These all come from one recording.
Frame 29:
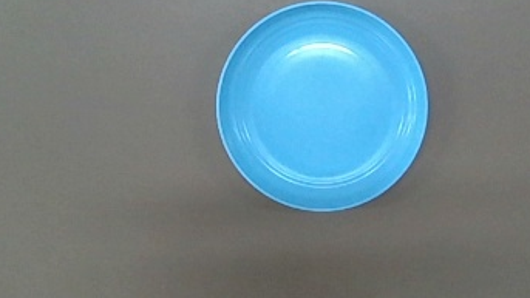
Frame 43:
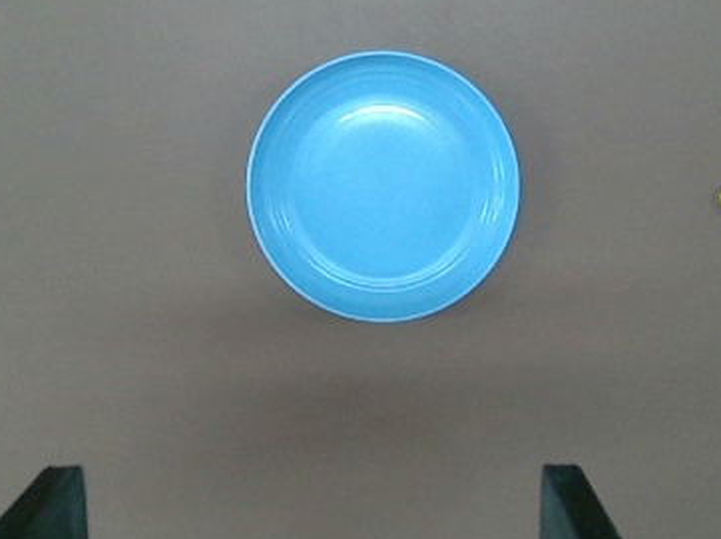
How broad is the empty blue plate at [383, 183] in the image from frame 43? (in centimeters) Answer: approximately 19.7 centimeters
